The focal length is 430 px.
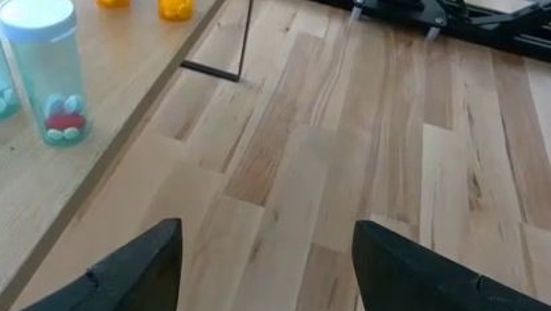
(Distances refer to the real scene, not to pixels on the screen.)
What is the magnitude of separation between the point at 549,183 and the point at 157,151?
0.384m

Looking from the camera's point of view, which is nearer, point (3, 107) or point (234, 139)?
point (3, 107)

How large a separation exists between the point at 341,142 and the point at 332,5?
276 mm

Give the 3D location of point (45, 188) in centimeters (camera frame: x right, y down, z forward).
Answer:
(-9.6, 1.4, 16.9)

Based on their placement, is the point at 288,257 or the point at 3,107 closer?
the point at 3,107

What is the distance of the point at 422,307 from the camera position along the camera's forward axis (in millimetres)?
78

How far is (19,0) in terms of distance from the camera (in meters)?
0.151

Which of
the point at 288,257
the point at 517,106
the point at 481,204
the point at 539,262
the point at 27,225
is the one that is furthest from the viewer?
the point at 517,106

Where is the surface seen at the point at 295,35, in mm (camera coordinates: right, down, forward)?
(24, -154, 559)

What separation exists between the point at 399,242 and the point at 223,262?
24.6cm

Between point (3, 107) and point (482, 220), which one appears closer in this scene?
point (3, 107)

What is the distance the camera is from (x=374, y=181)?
0.406 meters

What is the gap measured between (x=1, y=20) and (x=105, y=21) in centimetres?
12.1

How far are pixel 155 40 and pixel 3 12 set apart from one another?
11.3 cm

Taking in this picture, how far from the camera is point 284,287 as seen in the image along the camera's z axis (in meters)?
0.318

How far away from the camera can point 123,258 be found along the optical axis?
7.7 cm

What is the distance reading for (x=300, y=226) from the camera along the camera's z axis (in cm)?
35.7

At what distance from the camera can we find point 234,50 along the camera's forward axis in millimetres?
515

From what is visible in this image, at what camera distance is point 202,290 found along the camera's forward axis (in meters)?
0.304

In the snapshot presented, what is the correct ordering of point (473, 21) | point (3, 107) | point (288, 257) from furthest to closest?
point (473, 21)
point (288, 257)
point (3, 107)

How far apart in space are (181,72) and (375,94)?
0.220 metres

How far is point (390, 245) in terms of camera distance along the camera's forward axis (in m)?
0.092

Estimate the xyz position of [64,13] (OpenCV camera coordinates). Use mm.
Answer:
(-77, -51, 150)
